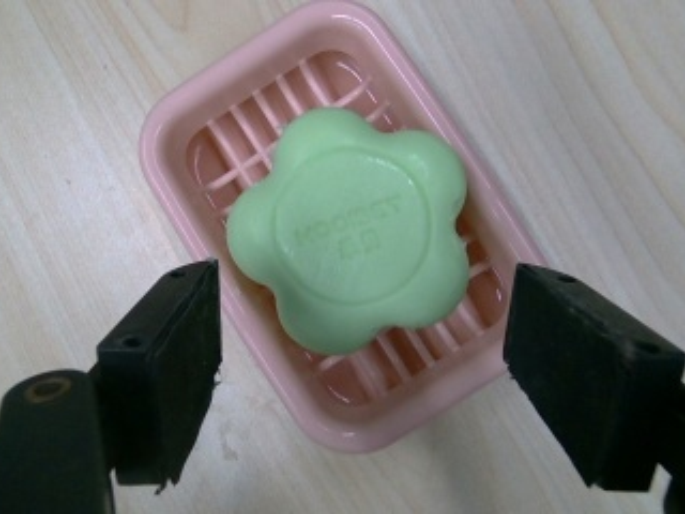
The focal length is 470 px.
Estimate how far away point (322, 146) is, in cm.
11.3
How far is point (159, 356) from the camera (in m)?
0.068
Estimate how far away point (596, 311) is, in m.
0.076
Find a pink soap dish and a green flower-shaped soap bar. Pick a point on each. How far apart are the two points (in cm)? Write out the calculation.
Pink soap dish: pixel (326, 58), depth ≈ 14.4 cm
Green flower-shaped soap bar: pixel (343, 236), depth ≈ 11.1 cm
Gap in the image plane ≈ 5.7 cm
Depth gap = 14.4 − 11.1 = 3.3 cm
Total distance = √(gap in the image plane² + depth gap²) = √(5.7² + 3.3²) = 6.6 cm
